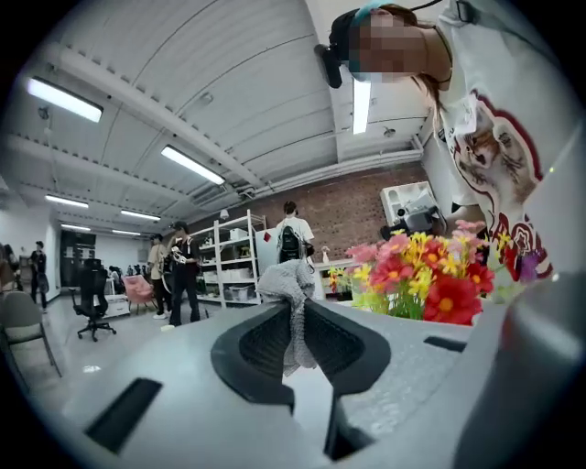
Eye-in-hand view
Which of these two is further from the camera: the point at (x=235, y=123), the point at (x=288, y=172)? Answer: The point at (x=288, y=172)
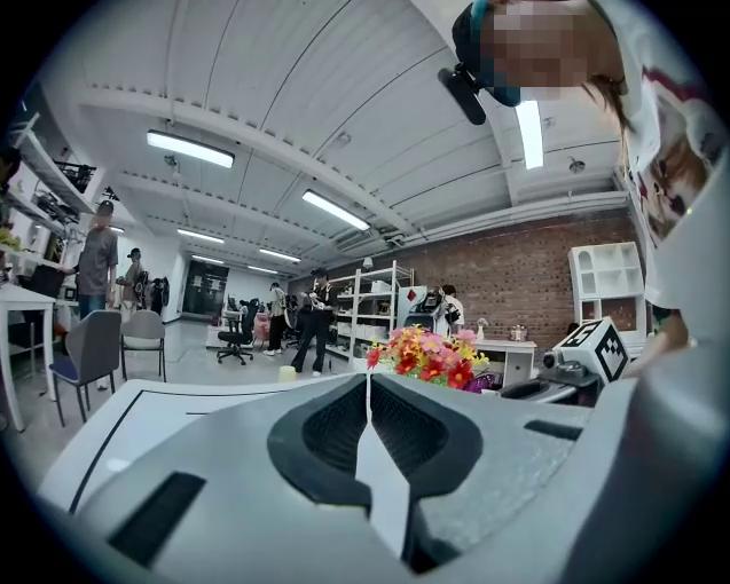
Which of these two is further from the camera: the point at (x=236, y=363), the point at (x=240, y=245)? Answer: The point at (x=240, y=245)
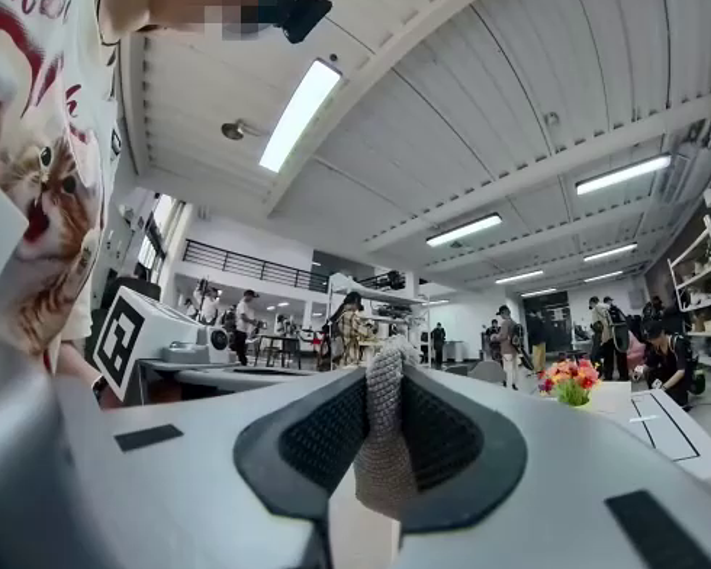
Which of these two is further from the camera: the point at (x=489, y=135), the point at (x=438, y=199)? Answer: The point at (x=438, y=199)
